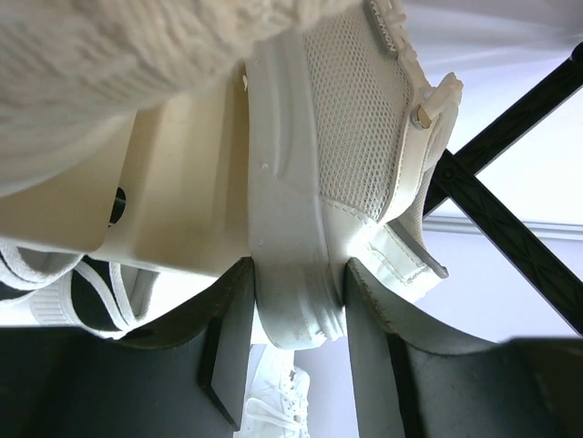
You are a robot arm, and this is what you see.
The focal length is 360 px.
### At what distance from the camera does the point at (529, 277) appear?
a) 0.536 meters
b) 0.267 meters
b

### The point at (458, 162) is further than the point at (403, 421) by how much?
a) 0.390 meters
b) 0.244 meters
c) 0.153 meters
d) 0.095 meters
b

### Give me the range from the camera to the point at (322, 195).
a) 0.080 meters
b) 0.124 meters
b

